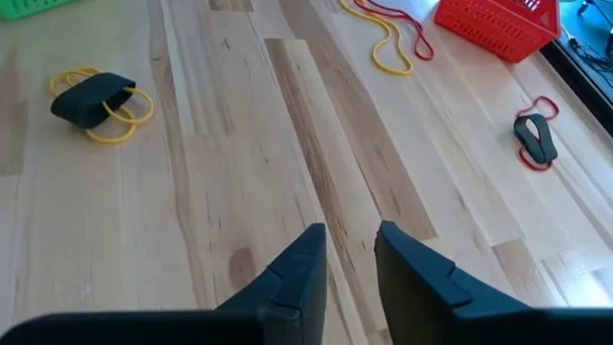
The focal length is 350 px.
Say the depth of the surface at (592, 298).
Around 27.4 cm
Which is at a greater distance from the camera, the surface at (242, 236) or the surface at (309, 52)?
The surface at (309, 52)
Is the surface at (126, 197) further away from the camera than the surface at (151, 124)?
No
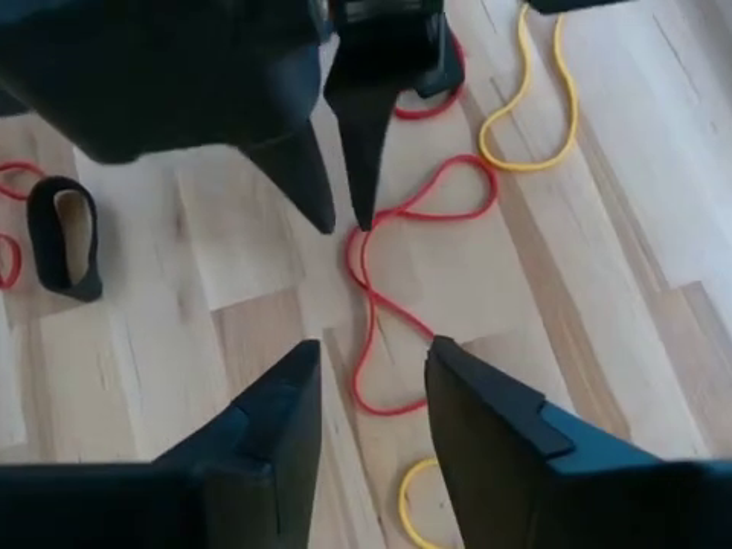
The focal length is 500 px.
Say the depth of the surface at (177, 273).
Around 21.1 cm
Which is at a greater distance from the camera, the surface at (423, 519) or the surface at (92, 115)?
The surface at (423, 519)
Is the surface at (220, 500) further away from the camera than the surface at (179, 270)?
No
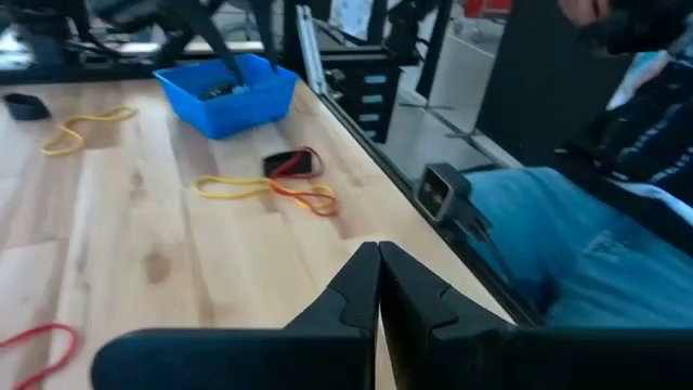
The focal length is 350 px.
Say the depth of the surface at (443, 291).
Around 7.2 cm
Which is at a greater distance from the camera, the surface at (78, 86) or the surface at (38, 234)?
The surface at (78, 86)
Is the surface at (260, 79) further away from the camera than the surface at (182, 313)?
Yes
